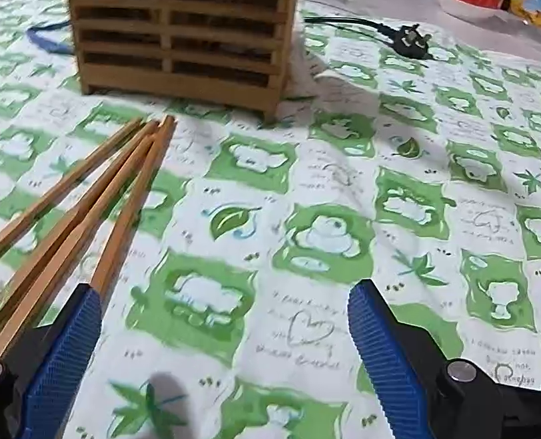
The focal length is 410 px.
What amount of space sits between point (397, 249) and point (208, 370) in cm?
10.3

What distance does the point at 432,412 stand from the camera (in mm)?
73

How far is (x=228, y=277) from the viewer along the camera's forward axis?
0.561 feet

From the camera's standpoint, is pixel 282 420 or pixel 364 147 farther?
pixel 364 147

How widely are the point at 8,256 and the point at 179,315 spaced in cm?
8.6

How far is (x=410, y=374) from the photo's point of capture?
0.083 m

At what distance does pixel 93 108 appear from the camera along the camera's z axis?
24.7cm

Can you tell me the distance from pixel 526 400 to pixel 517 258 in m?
0.144

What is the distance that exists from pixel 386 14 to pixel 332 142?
0.341 m

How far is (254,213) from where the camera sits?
19.7 centimetres

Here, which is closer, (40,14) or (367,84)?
(367,84)

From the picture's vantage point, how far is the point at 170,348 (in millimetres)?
145

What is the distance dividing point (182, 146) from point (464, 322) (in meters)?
0.175

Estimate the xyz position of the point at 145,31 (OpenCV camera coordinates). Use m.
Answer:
(-0.075, -0.115, 0.223)

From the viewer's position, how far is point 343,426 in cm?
13.1

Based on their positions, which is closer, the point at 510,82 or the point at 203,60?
the point at 203,60

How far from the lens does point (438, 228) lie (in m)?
0.203

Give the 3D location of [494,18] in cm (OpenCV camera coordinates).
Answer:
(38.5, -32.0, 55.2)

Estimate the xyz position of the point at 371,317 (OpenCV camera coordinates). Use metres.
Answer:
(0.028, 0.027, 0.108)

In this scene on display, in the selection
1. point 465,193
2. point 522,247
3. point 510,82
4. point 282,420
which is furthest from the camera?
point 510,82

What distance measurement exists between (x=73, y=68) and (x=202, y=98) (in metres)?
0.121

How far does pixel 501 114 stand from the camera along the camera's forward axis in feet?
1.002

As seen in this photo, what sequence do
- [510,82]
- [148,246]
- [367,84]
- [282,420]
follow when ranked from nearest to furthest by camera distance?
[282,420] → [148,246] → [367,84] → [510,82]
